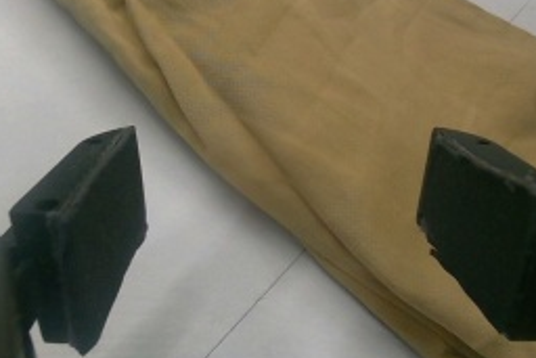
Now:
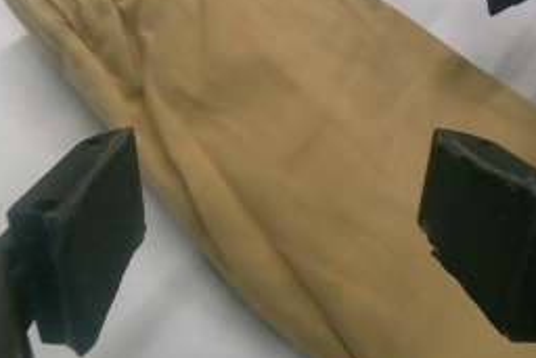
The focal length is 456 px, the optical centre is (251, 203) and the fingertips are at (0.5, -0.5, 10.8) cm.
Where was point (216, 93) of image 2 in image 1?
out of view
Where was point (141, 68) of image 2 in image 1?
out of view
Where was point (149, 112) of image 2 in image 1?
[130, 15]
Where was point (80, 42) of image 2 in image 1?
out of view
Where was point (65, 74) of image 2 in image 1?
out of view
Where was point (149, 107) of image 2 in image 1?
[130, 11]
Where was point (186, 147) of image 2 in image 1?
[162, 41]
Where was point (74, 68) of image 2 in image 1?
out of view
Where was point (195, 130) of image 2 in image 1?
[170, 27]
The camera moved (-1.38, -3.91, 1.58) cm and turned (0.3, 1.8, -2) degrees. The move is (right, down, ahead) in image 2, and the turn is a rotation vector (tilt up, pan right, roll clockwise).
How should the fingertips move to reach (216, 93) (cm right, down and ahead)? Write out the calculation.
In image 1: out of view, so can't triangulate
Depth by eye ≈ 14.6 cm
Right of the camera = (x - centre x) × depth / focal length = (216 - 251) × 14.6 / 456 = -1.1 cm
Down from the camera = (y - centre y) × depth / focal length = (93 - 203) × 14.6 / 456 = -3.5 cm
Offset = (right, down, depth) - fingertips = (-1.1, -3.5, 14.6) - (0.5, -0.5, 10.8) = (-1.6, -3.0, 3.8) cm
Would closing now pinch that exact spot? no
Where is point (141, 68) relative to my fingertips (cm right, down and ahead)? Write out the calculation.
In image 1: out of view, so can't triangulate
Depth by eye ≈ 14.8 cm
Right of the camera = (x - centre x) × depth / focal length = (141 - 251) × 14.8 / 456 = -3.6 cm
Down from the camera = (y - centre y) × depth / focal length = (68 - 203) × 14.8 / 456 = -4.4 cm
Offset = (right, down, depth) - fingertips = (-3.6, -4.4, 14.8) - (0.5, -0.5, 10.8) = (-4.1, -3.9, 4.0) cm
Would closing now pinch that exact spot? no
